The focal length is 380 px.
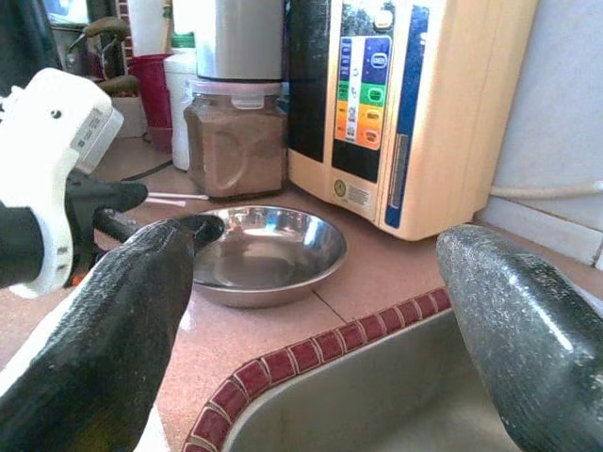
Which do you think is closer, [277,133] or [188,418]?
[188,418]

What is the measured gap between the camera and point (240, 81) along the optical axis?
0.467m

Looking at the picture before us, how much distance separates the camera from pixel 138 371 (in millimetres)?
64

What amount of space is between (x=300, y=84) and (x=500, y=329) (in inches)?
16.81

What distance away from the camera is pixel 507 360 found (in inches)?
2.74

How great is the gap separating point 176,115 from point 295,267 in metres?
0.367

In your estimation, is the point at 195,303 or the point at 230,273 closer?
the point at 195,303

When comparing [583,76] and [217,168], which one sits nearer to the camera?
[583,76]

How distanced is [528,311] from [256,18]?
471mm

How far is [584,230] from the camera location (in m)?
0.372

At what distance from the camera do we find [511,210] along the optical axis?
0.431m

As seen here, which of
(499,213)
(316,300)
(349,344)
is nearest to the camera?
(349,344)

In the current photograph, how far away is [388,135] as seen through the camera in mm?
348

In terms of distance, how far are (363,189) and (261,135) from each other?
0.158m

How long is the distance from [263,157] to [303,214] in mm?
141

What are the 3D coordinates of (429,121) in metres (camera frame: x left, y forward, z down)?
(-0.109, 0.317, -0.084)

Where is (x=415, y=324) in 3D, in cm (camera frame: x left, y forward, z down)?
(-9.2, 30.1, 8.5)

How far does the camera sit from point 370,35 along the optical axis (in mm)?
342

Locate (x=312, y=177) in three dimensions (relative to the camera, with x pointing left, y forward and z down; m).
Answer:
(-0.014, 0.466, -0.052)

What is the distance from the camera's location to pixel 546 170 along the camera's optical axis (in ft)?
1.288

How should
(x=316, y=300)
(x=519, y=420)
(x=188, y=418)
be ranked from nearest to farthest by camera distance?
(x=519, y=420)
(x=188, y=418)
(x=316, y=300)

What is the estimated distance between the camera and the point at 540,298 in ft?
0.209
